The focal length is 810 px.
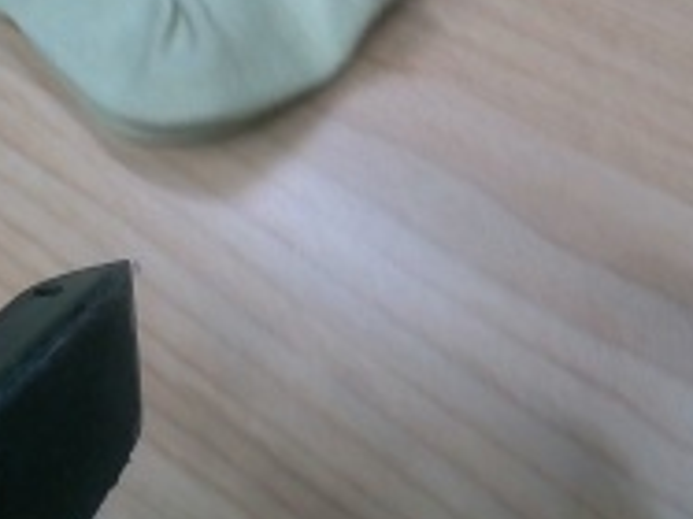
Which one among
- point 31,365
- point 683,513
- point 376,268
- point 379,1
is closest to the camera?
point 31,365

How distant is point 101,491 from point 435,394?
59 mm

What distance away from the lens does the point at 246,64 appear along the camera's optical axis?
0.152 meters

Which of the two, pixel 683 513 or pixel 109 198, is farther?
pixel 109 198

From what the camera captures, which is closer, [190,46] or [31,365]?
[31,365]

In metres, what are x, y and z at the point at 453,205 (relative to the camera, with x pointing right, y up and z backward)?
(0.019, 0.010, -0.144)

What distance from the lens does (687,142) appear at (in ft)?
0.483

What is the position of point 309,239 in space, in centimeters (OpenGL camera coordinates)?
(-0.6, 0.4, -14.2)

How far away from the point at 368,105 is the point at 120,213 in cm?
5.0

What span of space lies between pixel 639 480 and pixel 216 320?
0.237 ft

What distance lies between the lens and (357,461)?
12.5 centimetres

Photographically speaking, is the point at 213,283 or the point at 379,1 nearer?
the point at 213,283

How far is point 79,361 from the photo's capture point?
0.263ft

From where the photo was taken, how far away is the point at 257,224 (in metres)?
0.144

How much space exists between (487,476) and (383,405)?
1.9 cm

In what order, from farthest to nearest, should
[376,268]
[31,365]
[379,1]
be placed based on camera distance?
[379,1] > [376,268] > [31,365]

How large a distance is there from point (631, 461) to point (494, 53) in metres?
0.082

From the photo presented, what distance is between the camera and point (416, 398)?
12.9 centimetres

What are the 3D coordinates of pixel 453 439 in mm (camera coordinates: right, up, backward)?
(17, -28, -126)

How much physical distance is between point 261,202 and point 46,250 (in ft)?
0.127

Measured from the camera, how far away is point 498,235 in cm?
14.1

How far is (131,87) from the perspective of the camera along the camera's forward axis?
150 mm

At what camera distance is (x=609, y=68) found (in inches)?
6.11
